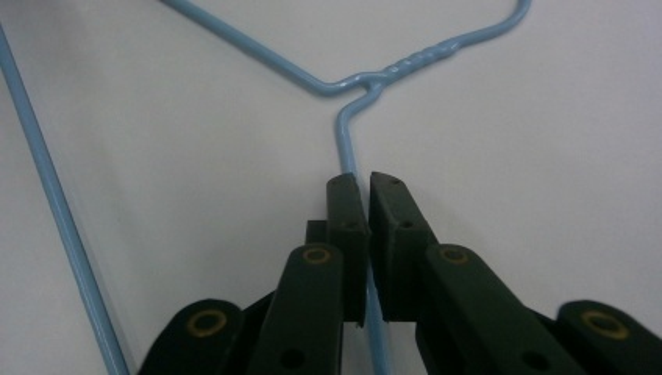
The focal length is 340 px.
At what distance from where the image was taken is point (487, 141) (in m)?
0.12

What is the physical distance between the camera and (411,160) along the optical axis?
4.74 inches

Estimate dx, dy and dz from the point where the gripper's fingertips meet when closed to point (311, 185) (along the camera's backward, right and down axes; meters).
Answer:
(-0.006, -0.015, -0.007)

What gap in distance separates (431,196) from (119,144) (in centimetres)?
11.3

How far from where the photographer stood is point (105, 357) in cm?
10.4

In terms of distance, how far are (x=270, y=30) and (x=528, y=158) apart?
0.359ft

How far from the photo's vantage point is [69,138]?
12.4cm

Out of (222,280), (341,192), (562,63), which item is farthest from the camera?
(562,63)

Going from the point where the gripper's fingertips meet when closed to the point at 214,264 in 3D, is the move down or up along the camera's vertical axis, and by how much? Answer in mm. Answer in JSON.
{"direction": "down", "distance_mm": 19}

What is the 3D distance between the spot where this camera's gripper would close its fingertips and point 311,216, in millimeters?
16

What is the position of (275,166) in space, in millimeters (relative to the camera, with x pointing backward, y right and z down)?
(-120, -19, -7)

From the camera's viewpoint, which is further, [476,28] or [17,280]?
[476,28]

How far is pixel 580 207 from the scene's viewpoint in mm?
115

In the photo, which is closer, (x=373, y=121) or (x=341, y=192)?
(x=341, y=192)

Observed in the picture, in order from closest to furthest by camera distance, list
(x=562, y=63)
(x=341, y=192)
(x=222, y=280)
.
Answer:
(x=341, y=192) → (x=222, y=280) → (x=562, y=63)

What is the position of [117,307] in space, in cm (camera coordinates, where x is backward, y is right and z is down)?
(-10.8, -6.8, 3.8)

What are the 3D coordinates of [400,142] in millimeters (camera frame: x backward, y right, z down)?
(-122, 25, -16)

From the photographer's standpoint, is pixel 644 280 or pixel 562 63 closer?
pixel 644 280

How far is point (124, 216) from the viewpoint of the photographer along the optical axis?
116 mm

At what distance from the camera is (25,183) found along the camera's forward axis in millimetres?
119

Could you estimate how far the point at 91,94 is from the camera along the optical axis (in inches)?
5.06

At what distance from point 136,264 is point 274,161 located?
0.186 ft

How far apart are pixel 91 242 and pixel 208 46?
0.08m

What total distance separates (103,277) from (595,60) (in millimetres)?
196

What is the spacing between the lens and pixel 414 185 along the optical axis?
11.8cm

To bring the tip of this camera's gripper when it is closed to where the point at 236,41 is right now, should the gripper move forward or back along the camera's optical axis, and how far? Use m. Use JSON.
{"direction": "forward", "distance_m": 0.022}

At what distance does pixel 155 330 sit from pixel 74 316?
0.03 meters
